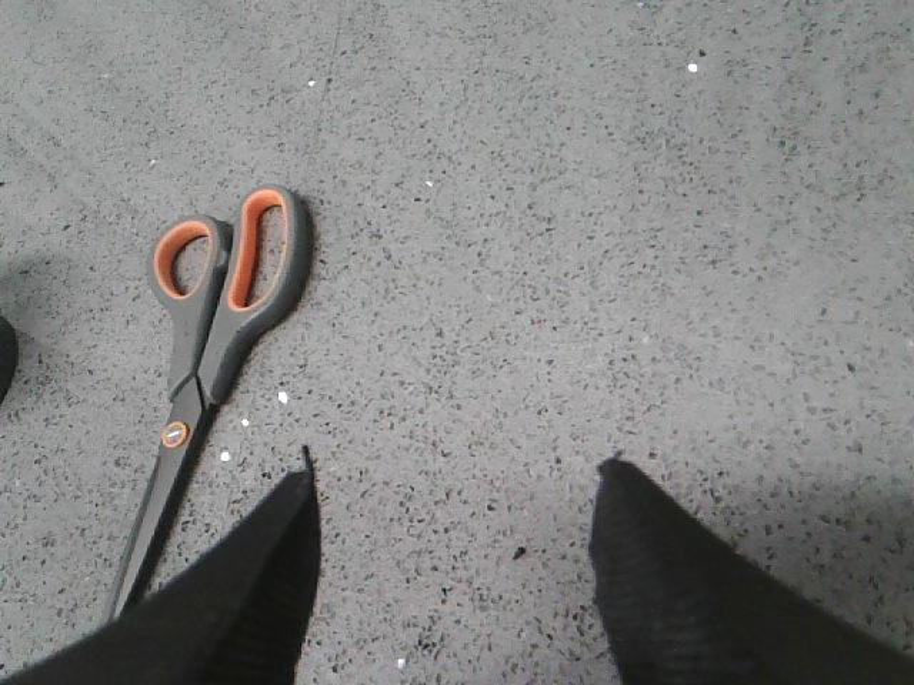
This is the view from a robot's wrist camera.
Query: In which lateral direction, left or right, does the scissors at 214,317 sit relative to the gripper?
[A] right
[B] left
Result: [B] left
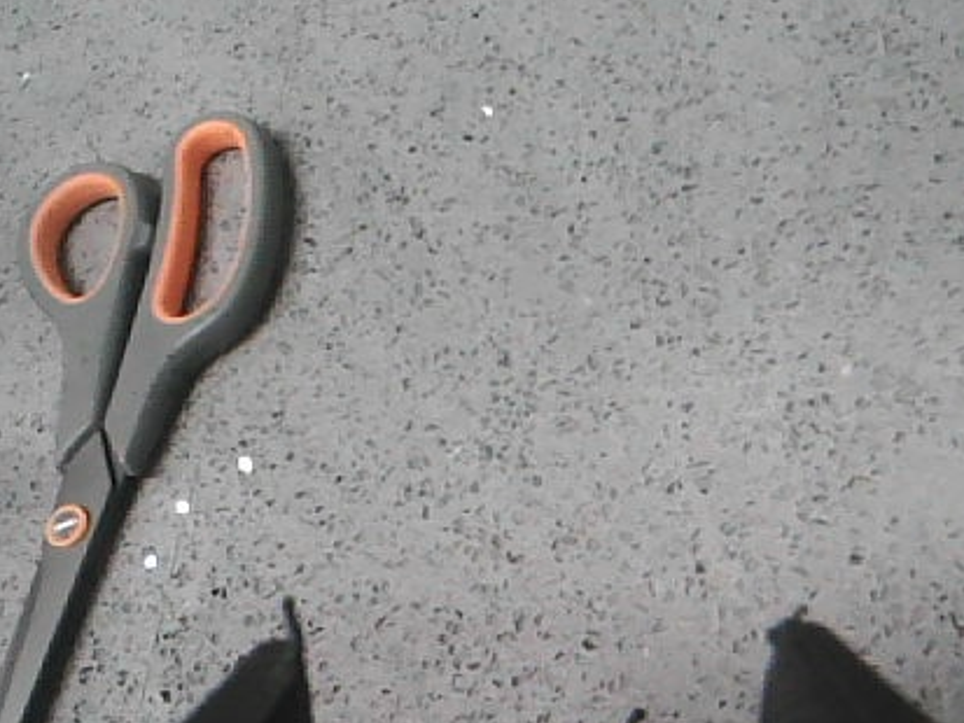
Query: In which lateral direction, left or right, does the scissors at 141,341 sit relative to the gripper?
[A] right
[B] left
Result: [B] left
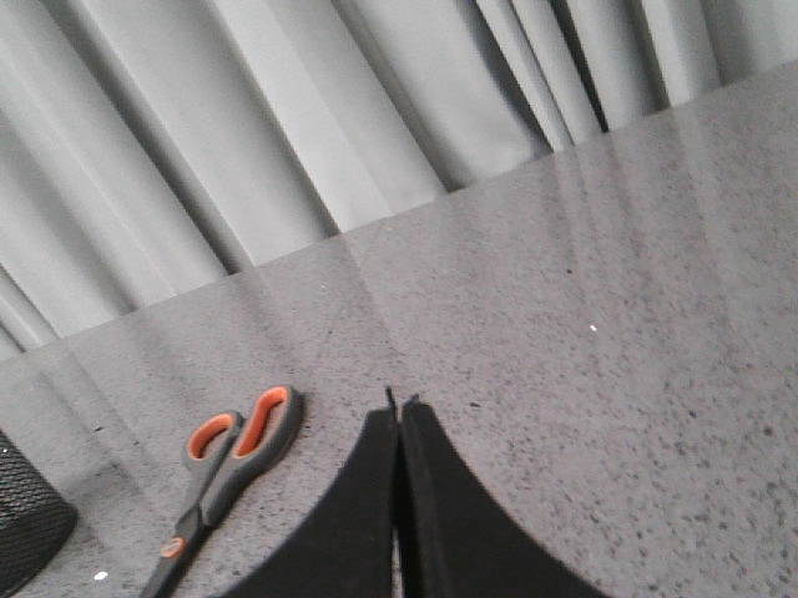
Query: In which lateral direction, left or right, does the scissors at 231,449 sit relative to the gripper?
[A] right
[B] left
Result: [B] left
